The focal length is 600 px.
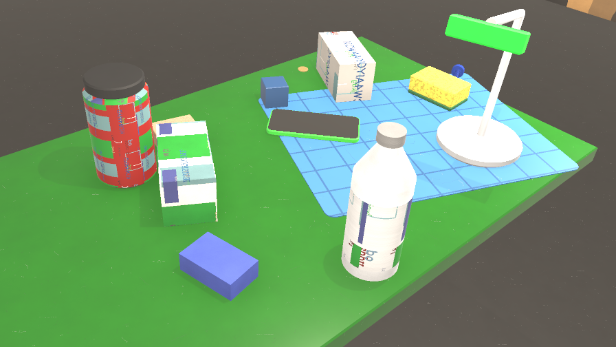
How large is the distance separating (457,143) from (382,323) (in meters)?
0.846

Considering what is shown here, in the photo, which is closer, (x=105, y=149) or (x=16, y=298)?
(x=16, y=298)

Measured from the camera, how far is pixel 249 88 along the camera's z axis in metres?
1.035

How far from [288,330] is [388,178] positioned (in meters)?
0.187

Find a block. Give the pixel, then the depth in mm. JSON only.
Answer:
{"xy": [218, 265], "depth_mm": 655}

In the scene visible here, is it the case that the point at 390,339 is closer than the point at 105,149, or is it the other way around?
the point at 105,149

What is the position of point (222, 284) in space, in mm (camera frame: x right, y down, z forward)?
(-92, 119, 642)

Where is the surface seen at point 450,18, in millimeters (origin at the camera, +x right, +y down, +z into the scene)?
(166, -179, 695)

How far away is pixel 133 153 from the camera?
759 mm

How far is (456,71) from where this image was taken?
109.8 cm

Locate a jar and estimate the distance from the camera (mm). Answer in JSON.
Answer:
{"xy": [119, 124], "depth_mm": 728}

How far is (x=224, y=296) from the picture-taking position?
0.651 metres

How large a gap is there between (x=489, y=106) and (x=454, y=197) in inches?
6.80

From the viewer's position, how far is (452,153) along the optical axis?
88.8 centimetres

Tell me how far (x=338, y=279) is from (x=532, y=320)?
1.171 metres

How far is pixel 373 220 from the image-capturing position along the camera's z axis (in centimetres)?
63.2

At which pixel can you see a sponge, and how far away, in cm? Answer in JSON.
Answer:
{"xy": [439, 88], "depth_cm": 100.5}

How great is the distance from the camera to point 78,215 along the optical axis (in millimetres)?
744

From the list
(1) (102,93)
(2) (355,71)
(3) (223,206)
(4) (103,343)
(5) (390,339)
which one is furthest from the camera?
(5) (390,339)

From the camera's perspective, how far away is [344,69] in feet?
3.202
